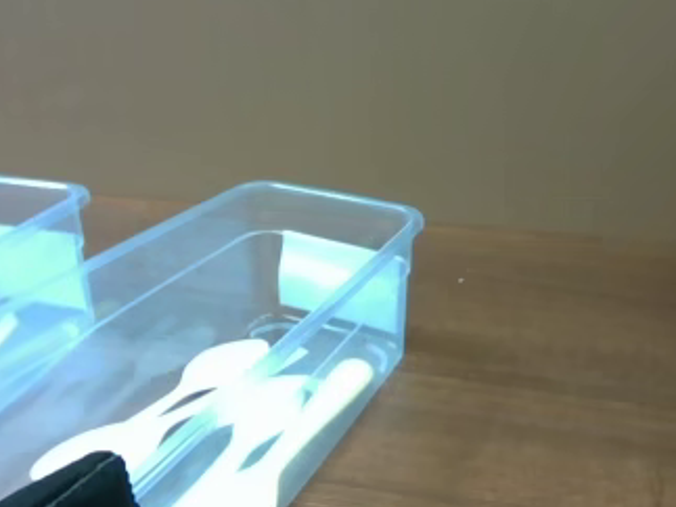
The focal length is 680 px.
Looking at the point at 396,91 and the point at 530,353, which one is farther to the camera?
the point at 396,91

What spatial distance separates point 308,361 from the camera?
0.328 metres

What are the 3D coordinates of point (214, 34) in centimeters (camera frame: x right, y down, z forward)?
(-10.5, -19.4, 62.4)

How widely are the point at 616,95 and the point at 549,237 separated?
0.142m

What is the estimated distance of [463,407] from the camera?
401 millimetres

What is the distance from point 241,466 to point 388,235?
0.176 meters

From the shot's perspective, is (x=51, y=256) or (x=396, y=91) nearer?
(x=51, y=256)

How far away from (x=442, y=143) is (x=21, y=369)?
383mm

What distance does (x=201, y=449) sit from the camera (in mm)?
264

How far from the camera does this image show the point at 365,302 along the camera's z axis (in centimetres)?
37.2

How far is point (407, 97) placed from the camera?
0.599 meters

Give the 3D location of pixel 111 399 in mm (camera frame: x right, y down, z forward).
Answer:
(-124, 82, 414)

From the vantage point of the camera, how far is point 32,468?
378mm

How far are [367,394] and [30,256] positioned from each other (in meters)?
0.211

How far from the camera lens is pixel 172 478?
0.825 ft

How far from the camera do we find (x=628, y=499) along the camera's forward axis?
32.7 centimetres

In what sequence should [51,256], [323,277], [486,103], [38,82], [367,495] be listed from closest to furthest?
1. [367,495]
2. [51,256]
3. [323,277]
4. [486,103]
5. [38,82]

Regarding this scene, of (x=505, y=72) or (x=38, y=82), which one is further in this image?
(x=38, y=82)

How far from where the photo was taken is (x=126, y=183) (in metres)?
0.719

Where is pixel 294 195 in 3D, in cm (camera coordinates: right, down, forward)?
(-2.6, -3.8, 45.4)

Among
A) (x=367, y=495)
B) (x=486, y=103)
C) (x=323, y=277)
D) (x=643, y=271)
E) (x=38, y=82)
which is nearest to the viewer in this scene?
(x=367, y=495)

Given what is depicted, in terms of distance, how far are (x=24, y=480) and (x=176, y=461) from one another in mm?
164

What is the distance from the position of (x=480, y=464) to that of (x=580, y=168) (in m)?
0.325
